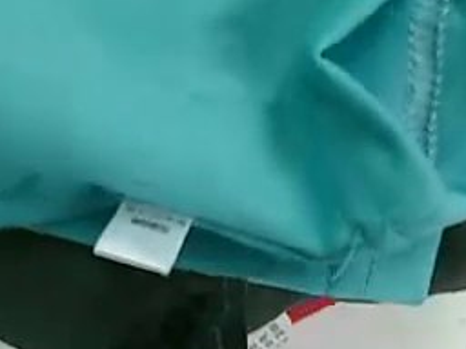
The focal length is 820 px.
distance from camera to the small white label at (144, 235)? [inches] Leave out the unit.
5.9

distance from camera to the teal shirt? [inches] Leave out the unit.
5.8

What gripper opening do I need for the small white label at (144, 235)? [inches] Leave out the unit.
0.5

